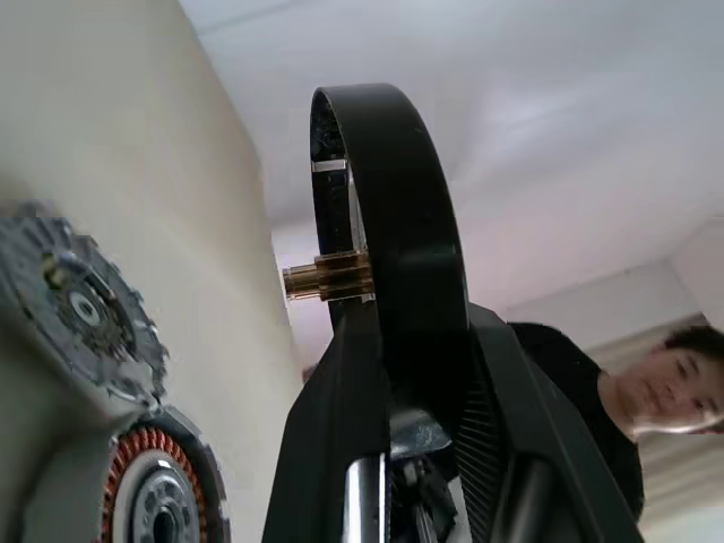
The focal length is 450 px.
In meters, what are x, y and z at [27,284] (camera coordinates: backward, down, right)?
(-0.147, 0.004, -0.113)

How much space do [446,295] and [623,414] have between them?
1.016 meters

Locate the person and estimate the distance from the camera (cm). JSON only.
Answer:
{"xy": [634, 396], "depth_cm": 89.5}

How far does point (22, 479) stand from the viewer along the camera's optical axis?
132mm

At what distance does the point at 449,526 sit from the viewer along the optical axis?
9.84 inches

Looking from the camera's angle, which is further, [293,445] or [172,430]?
[172,430]

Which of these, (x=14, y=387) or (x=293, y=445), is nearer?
(x=293, y=445)

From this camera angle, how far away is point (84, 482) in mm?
130

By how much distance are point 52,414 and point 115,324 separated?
0.049 metres

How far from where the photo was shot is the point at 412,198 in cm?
7.7

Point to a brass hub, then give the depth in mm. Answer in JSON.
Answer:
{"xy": [327, 276], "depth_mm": 107}

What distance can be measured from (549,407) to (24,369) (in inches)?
6.33

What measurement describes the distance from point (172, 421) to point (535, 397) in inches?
6.55

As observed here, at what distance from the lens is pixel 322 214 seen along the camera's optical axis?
0.172 m

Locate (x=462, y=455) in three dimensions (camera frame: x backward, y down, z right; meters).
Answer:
(-0.083, 0.035, 0.019)

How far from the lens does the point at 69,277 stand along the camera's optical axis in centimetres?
17.5

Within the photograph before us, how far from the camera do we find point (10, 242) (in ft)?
0.490

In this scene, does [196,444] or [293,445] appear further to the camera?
[196,444]

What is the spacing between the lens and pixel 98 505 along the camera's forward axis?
125mm
